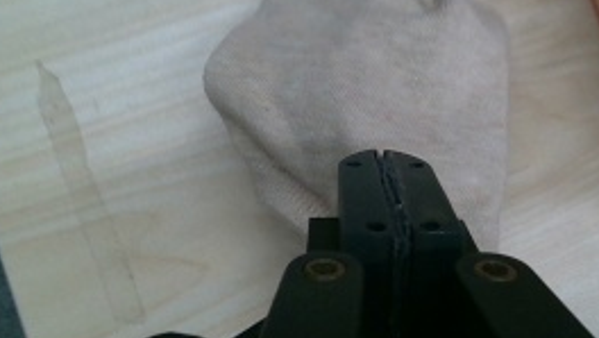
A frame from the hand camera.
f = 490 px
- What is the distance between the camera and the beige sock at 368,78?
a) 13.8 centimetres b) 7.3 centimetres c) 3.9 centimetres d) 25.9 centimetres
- a
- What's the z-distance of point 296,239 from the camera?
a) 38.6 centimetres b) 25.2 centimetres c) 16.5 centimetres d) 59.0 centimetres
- c
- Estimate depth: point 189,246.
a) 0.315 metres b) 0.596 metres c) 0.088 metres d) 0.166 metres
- d
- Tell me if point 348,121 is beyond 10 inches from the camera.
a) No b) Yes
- a
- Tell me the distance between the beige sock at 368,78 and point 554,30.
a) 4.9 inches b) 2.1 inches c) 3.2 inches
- c
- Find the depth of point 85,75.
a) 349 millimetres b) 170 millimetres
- b
